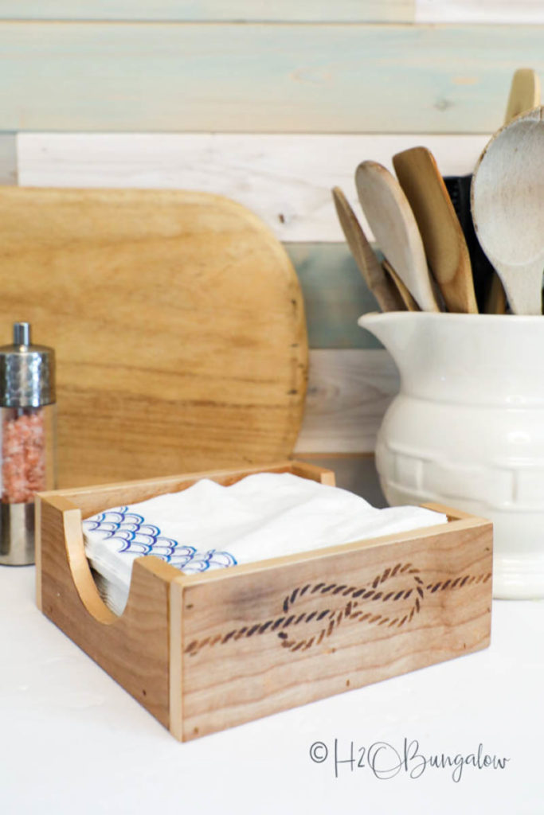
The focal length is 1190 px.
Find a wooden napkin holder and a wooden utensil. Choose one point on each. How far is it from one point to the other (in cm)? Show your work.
Wooden napkin holder: pixel (264, 611), depth: about 63.7 cm
Wooden utensil: pixel (437, 228), depth: about 81.3 cm
Difference in the image plane: about 26.0 cm
Depth difference = 81.3 - 63.7 = 17.6 cm
Distance = sqrt(difference in the image plane^2 + depth difference^2) = sqrt(26.0^2 + 17.6^2) = 31.4 cm
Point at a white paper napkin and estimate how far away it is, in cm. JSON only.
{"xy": [235, 527], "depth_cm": 72.7}
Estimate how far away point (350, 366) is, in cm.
99.8
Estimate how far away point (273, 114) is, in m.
0.97
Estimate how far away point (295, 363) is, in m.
0.95
